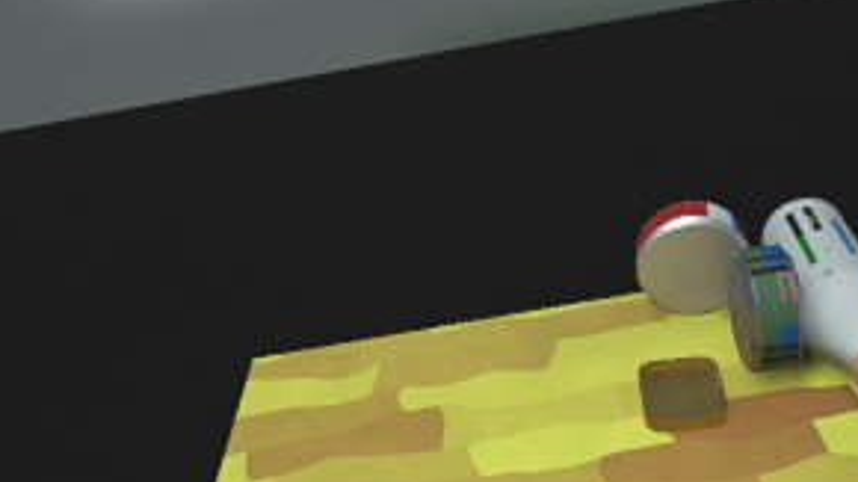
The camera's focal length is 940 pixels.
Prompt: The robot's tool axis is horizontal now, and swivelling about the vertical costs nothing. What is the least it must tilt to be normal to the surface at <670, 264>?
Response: Approximately 0 deg.

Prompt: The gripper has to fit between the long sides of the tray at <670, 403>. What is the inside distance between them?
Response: Approximately 5 cm.

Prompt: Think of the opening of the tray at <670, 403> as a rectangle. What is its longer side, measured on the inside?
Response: Approximately 7 cm.

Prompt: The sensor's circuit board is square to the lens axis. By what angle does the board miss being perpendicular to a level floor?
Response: Approximately 24 deg.

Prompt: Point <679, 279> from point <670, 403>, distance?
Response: Approximately 12 cm.

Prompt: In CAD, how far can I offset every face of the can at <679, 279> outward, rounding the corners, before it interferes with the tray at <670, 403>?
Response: Approximately 7 cm.

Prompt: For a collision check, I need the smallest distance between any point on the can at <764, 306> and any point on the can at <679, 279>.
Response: Approximately 2 cm.

